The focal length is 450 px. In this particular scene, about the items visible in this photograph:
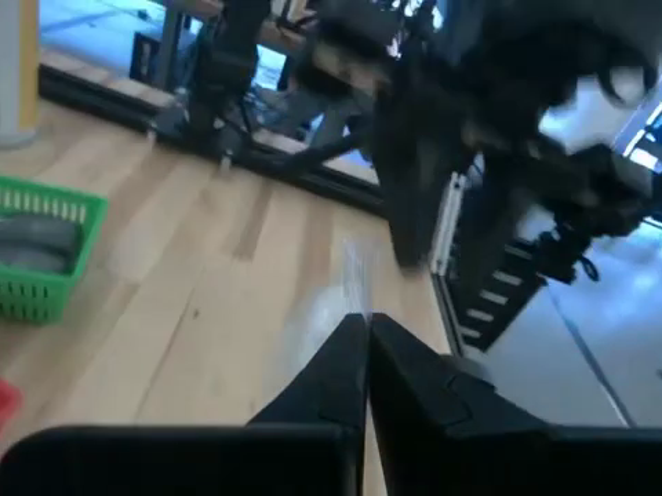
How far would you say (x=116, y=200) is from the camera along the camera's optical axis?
486 millimetres

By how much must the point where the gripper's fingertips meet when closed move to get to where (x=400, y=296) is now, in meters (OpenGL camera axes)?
(0.074, -0.039, -0.427)

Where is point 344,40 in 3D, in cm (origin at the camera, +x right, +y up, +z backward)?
(0.5, 8.4, -18.2)

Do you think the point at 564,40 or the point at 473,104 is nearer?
the point at 564,40

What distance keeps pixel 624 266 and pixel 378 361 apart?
429.8cm

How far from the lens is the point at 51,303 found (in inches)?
12.39

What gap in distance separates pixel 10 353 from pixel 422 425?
337 mm

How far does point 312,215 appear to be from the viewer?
61.8cm

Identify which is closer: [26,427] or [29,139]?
[26,427]

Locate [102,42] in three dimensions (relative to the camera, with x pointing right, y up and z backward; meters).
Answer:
(-1.684, 1.521, -3.280)

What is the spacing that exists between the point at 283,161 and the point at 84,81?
1.050 feet

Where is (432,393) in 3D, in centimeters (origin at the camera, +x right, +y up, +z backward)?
(1.5, -2.2, -6.6)

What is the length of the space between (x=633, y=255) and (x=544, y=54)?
4.622 metres

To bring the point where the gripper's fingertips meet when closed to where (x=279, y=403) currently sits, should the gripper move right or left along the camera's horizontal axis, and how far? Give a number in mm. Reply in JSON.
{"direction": "left", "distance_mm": 17}

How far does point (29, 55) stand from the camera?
463 mm

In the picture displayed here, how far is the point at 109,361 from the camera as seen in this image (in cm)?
32.6

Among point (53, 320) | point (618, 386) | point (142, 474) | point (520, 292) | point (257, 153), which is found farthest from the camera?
point (618, 386)

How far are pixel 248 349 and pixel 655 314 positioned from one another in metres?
3.575

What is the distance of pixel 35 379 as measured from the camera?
0.294m

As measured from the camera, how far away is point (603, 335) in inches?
100.58

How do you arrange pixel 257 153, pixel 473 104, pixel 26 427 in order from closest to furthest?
pixel 473 104, pixel 26 427, pixel 257 153

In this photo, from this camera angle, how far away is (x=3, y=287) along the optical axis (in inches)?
11.70

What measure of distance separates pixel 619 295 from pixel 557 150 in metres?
3.502

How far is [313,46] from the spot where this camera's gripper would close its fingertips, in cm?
12.7

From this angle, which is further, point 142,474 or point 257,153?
point 257,153

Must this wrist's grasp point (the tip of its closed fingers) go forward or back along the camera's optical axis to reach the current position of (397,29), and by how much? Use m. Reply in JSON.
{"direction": "forward", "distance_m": 0.078}

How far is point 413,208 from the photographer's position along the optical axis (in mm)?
192
